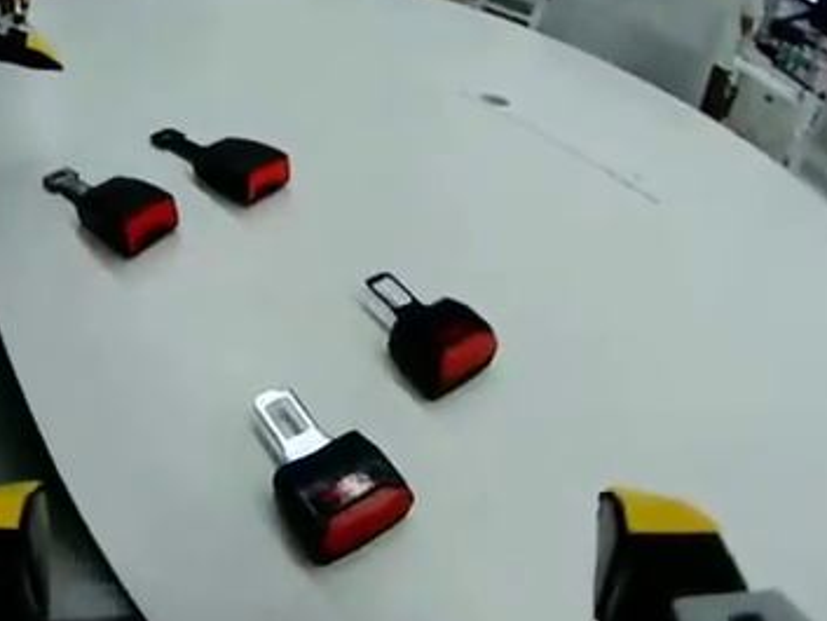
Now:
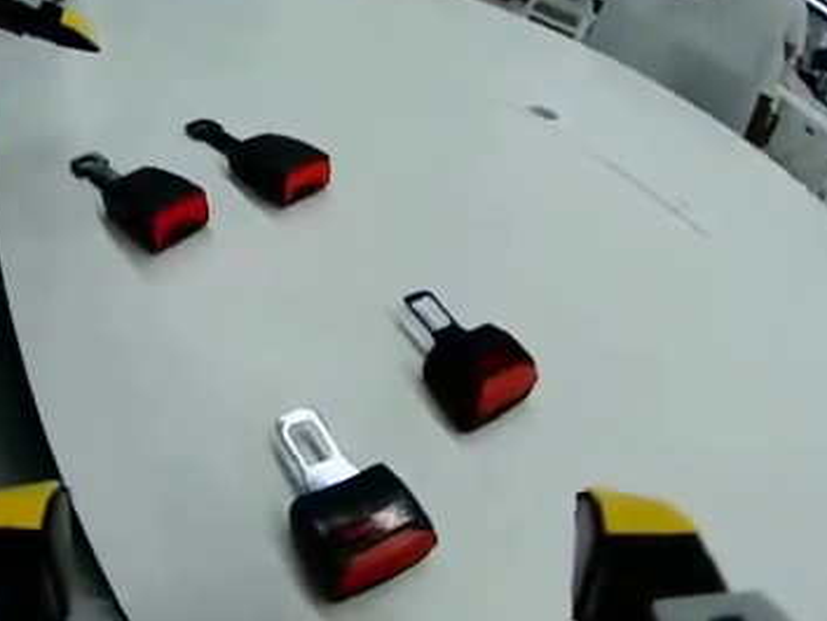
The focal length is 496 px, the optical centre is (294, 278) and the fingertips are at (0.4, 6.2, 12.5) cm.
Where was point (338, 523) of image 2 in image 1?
[318, 489]
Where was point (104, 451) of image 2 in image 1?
[94, 443]
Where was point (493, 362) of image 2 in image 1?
[453, 332]
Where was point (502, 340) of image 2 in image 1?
[461, 312]
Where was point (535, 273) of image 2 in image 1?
[491, 251]
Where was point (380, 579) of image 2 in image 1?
[364, 540]
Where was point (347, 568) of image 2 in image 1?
[329, 529]
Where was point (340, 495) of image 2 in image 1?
[319, 462]
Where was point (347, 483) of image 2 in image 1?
[324, 451]
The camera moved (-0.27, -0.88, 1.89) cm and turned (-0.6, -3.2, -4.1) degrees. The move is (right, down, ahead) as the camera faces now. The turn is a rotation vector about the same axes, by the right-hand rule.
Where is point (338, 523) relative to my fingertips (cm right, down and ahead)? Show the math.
Same point in image 1: (318, 489)
Lens distortion: too large to triangulate
Estimated depth ≈ 17.6 cm
Right of the camera ≈ 1.7 cm
Down from the camera ≈ 9.6 cm
From the fingertips = (right, down, depth) - fingertips = (1.7, 9.6, 17.6) - (0.4, 6.2, 12.5) = (1.3, 3.4, 5.1) cm
Between the fingers? no
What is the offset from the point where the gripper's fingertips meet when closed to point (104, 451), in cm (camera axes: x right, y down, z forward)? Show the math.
Same point in image 1: (94, 443)
Lens distortion: noticeable, but triangulation still works here
With the camera's turn undone = (94, 443) rotated by (0.6, 3.2, 4.1) degrees = (115, 420)
Disparity in y = 420 - 451 = -31 px
Pixels from centre = 420 - 278 = 142 px
Depth = (focal length * move down - pixels from centre * move ahead) / disparity = (496 * (-0.88) - 142 * 1.89) / (-31) = (-436.48 - 268.38) / (-31) = -704.86 / (-31) = 22.7 cm
Right of the camera ≈ -9.6 cm
Down from the camera ≈ 8.7 cm
From the fingertips = (right, down, depth) - fingertips = (-9.6, 8.7, 22.7) - (0.4, 6.2, 12.5) = (-10.0, 2.5, 10.2) cm
Between the fingers? no
